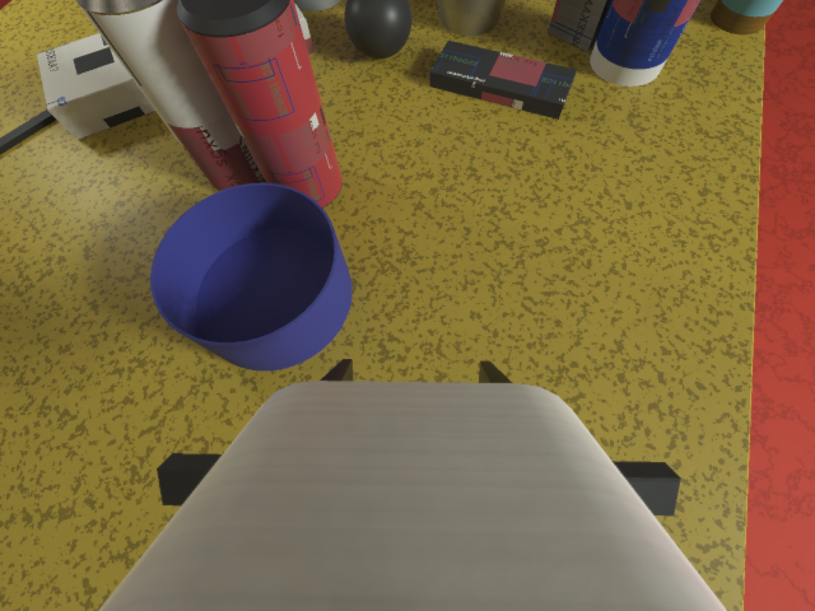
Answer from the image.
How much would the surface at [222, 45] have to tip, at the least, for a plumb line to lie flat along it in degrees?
0°
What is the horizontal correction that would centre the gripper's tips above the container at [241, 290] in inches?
5 inches
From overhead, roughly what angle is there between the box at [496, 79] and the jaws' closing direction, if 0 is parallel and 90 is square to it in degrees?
22°
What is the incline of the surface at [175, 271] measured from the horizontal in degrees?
90°
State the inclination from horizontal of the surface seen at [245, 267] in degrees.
0°
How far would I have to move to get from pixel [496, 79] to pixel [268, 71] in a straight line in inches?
8 inches
